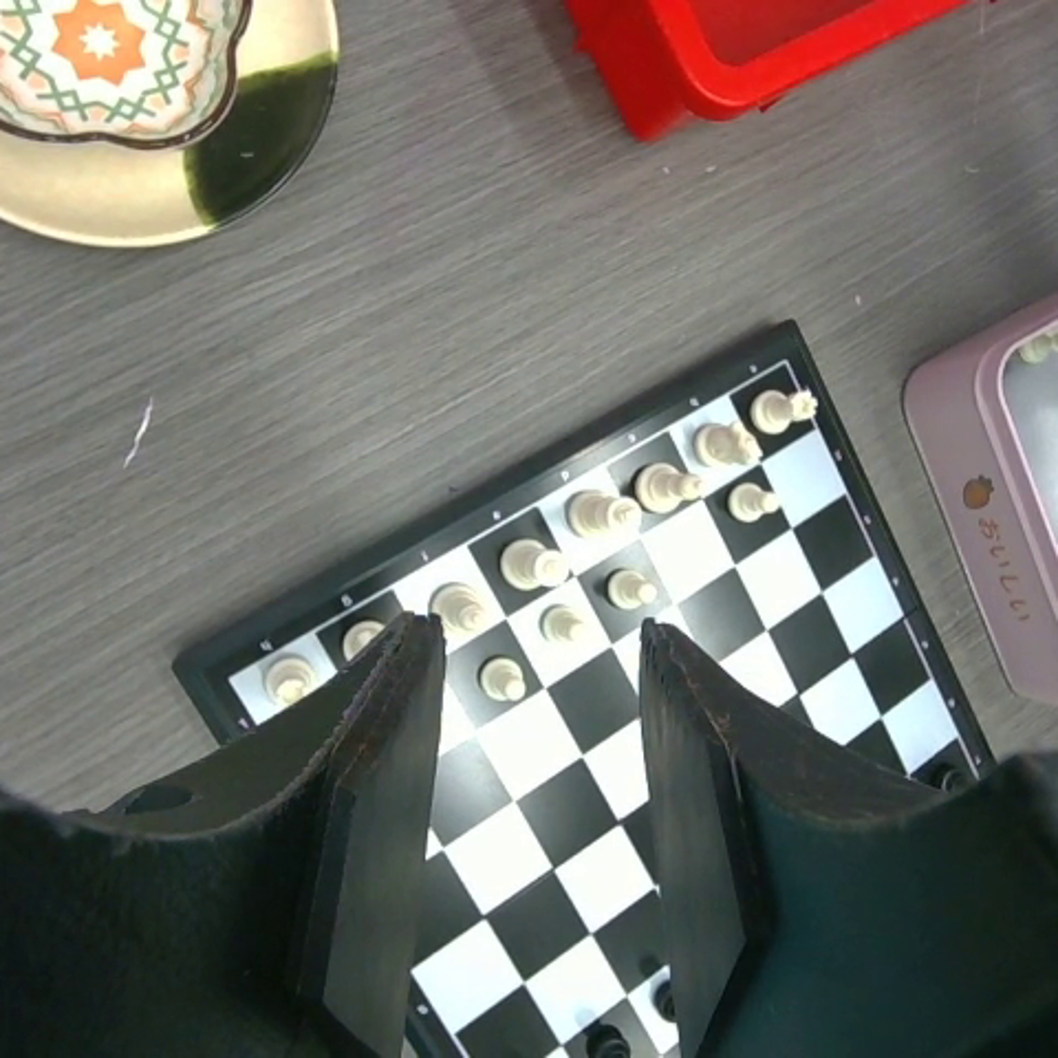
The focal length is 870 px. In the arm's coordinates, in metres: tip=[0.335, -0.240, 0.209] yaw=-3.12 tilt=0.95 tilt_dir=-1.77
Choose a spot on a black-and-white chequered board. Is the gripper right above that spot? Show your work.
Black-and-white chequered board: pixel (543, 942)
Going straight down, the gripper lands at: (399, 603)
Gap right in the picture ≈ 0.057 m
Gap up in the picture ≈ -0.132 m
Picture right, in the arm's axes = (cos(yaw), sin(yaw)) = (cos(-3.12), sin(-3.12)) = (-1.000, -0.022)
Picture up, in the arm's axes = (-sin(yaw), cos(yaw)) = (0.022, -1.000)
Move = gap right · picture right + gap up · picture up = 0.057 · (-1.000, -0.022) + (-0.132) · (0.022, -1.000) = (-0.060, 0.131) m
Goal = tip + move = (0.335, -0.240) + (-0.060, 0.131) = (0.275, -0.109) m
Length of the move = √((-0.060)² + 0.131²) = 0.144 m
Lined up (within 0.02 m)? 0.144 ≥ 0.02, so no
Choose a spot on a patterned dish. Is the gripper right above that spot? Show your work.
Patterned dish: pixel (67, 71)
Going straight down, the gripper lands at: (399, 603)
Gap right in the picture ≈ -0.111 m
Gap up in the picture ≈ 0.177 m
Picture right, in the arm's axes = (cos(yaw), sin(yaw)) = (cos(-3.12), sin(-3.12)) = (-1.000, -0.022)
Picture up, in the arm's axes = (-sin(yaw), cos(yaw)) = (0.022, -1.000)
Move = gap right · picture right + gap up · picture up = -0.111 · (-1.000, -0.022) + 0.177 · (0.022, -1.000) = (0.115, -0.175) m
Goal = tip + move = (0.335, -0.240) + (0.115, -0.175) = (0.450, -0.415) m
Length of the move = √(0.115² + (-0.175)²) = 0.209 m
Lined up (within 0.02 m)? 0.209 ≥ 0.02, so no
